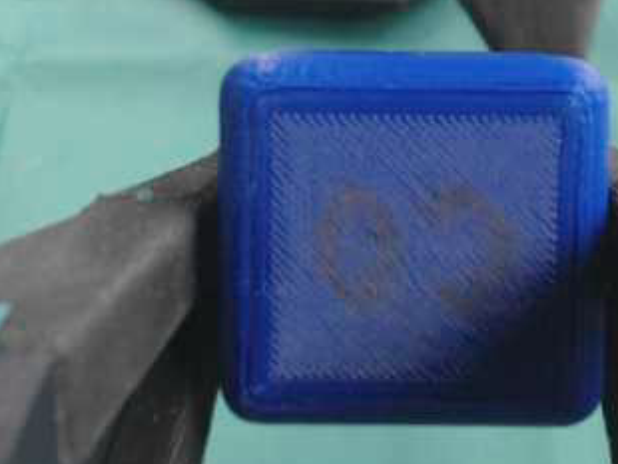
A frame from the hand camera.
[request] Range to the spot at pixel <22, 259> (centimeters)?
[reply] The spot at pixel <22, 259> sits about 12.1 cm away.
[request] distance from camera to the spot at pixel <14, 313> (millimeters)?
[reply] That's 111 mm.
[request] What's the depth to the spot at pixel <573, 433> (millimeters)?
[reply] Depth: 477 mm.
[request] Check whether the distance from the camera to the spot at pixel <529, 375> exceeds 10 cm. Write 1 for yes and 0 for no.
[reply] 1
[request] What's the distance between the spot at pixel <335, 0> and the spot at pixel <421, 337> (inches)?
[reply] About 17.6 in apart.
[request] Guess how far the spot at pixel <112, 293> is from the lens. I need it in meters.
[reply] I'd estimate 0.120 m.
